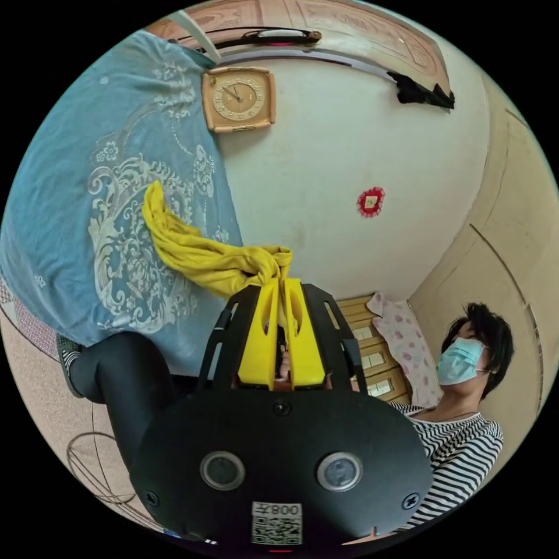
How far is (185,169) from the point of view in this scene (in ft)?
1.724

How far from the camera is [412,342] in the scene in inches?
84.70

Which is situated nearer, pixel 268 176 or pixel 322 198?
pixel 268 176

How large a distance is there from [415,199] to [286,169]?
61.06 inches

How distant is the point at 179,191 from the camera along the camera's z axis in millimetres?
502

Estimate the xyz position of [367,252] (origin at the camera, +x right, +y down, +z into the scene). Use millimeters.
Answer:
(1176, -425, 2004)

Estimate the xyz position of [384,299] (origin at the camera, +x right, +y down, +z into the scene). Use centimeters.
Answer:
(200.1, 29.1, 279.1)

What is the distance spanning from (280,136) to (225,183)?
1.837 feet

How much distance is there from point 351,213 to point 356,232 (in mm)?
270

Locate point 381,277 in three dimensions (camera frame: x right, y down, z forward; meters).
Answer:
(1.729, -0.112, 2.505)

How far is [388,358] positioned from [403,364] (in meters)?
0.290

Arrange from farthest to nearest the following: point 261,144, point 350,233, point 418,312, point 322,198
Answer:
point 418,312
point 350,233
point 322,198
point 261,144

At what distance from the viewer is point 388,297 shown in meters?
3.158

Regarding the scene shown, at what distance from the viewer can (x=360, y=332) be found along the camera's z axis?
249.6 centimetres

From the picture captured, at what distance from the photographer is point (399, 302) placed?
341.0cm

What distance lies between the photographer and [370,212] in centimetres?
151.8

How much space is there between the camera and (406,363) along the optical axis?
190.3 cm

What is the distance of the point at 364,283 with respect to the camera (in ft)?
8.421

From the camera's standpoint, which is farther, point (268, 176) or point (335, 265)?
point (335, 265)

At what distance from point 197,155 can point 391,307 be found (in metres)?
3.410

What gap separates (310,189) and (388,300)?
3180 mm

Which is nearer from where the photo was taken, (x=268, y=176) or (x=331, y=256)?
(x=268, y=176)

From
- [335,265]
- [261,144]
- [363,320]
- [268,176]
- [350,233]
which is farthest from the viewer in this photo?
[363,320]
